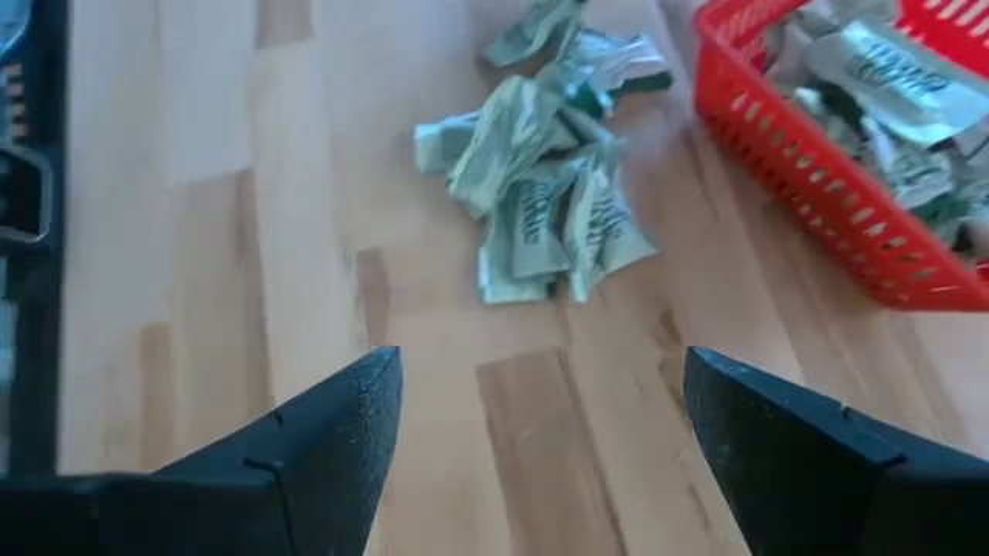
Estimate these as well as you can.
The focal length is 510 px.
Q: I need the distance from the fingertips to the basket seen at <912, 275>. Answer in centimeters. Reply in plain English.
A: roughly 16.0 cm
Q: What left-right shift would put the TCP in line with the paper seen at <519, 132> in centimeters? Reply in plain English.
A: Around 0.2 cm to the left.
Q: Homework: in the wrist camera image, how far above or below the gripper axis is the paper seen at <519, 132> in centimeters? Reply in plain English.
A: The paper seen at <519, 132> is 3.8 cm up.
